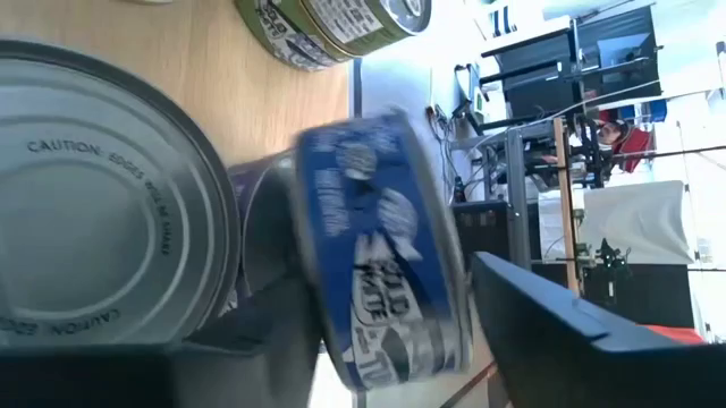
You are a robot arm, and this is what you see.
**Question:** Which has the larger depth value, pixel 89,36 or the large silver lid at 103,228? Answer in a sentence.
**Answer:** Of pixel 89,36 and the large silver lid at 103,228, the camera is farther from pixel 89,36.

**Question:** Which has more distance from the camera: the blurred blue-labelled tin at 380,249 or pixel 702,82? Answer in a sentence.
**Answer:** In terms of distance to the camera, between pixel 702,82 and the blurred blue-labelled tin at 380,249 the larger belongs to pixel 702,82.

